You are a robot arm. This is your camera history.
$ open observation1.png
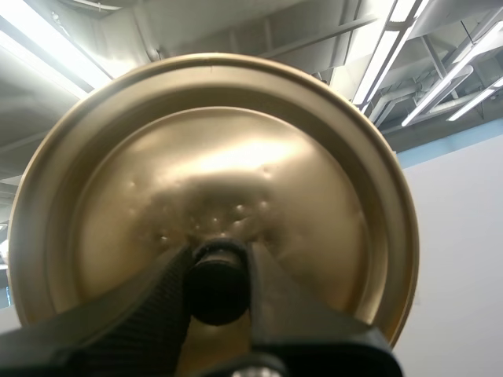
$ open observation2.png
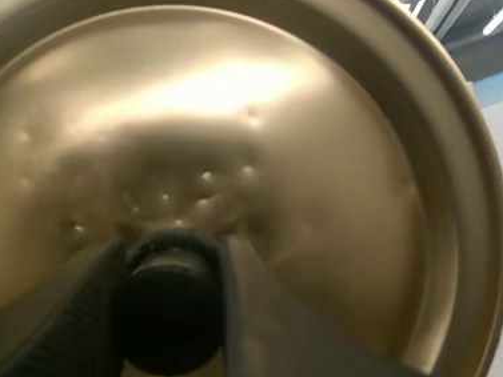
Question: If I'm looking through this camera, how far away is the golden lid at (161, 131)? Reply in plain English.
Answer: The golden lid at (161, 131) lies at roughly 0.13 m from the camera.

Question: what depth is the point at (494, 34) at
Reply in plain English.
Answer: The point at (494, 34) is at a depth of 4.55 m.

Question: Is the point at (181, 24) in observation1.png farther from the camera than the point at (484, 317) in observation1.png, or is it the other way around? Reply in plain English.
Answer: Of the point at (181, 24) in observation1.png and the point at (484, 317) in observation1.png, the camera is farther from the point at (181, 24) in observation1.png.

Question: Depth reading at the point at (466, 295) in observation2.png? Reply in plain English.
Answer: The estimated depth of the point at (466, 295) in observation2.png from the camera is 0.14 m.

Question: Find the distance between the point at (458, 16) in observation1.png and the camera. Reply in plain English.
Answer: In camera coordinates, the point at (458, 16) in observation1.png has a depth of 2.46 m.

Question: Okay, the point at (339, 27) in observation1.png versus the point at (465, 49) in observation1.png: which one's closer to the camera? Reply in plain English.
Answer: The point at (339, 27) in observation1.png and the point at (465, 49) in observation1.png differ in depth, and the closer of them is the point at (339, 27) in observation1.png.

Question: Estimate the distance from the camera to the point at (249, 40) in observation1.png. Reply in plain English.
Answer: From the lens, the point at (249, 40) in observation1.png is about 2.40 m away.

